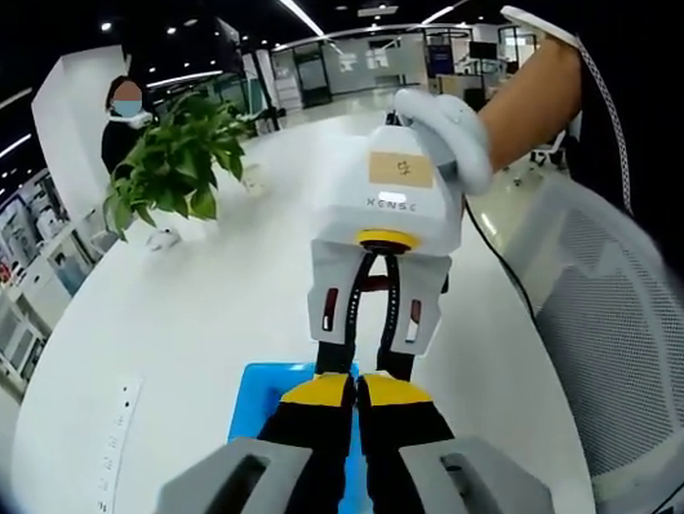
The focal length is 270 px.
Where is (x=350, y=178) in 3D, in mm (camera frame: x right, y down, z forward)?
(3, -31, 106)

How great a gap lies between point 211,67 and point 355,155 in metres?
6.048

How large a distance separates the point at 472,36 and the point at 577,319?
6188 mm

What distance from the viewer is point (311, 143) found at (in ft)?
3.590

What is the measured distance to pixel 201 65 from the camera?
3.908 m

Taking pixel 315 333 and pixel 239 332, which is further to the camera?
pixel 239 332

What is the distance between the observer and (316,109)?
5.404 metres

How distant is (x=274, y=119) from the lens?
1622 mm

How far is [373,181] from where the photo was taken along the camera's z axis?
0.104 metres

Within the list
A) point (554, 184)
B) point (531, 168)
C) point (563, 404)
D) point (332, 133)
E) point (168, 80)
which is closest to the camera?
point (563, 404)

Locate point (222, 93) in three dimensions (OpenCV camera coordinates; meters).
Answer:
(-2.589, -3.453, 4.660)

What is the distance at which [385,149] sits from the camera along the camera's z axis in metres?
0.108

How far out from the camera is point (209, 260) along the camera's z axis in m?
0.539

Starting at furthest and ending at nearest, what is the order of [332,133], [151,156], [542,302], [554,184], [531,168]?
[531,168], [332,133], [151,156], [542,302], [554,184]

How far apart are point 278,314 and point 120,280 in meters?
0.556

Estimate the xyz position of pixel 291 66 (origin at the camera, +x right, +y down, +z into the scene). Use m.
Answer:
(-1.210, -4.312, 5.036)

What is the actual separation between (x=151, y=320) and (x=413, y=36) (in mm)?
6603

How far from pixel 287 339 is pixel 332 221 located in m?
0.276

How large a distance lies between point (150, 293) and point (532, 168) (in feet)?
9.247

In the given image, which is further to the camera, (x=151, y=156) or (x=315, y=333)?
(x=151, y=156)

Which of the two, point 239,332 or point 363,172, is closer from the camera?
point 363,172

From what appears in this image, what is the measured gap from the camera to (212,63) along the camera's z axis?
397.2 cm

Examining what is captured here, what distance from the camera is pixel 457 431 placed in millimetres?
209
